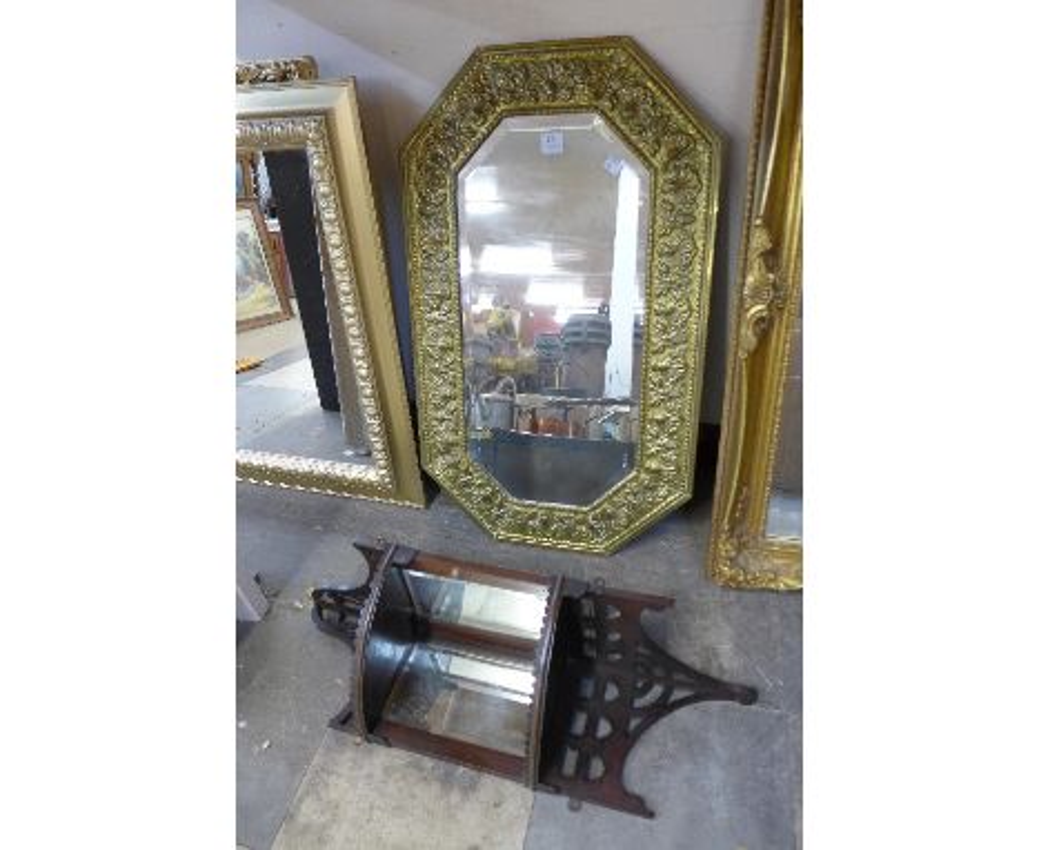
[request] The mirror glass at pixel (552, 305) — real length? Round it.
[reply] 25 inches
[request] What's the mirror glass at pixel (552, 305)'s width? Round it.
[reply] 12 inches
